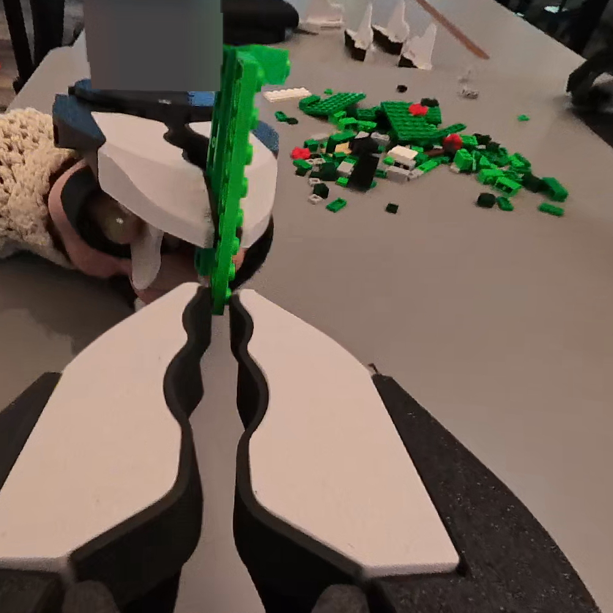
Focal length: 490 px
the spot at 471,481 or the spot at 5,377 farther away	the spot at 5,377
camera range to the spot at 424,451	3.3 in
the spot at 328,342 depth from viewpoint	4.2 in
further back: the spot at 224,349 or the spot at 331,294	the spot at 331,294
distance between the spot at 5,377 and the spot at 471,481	8.6 in
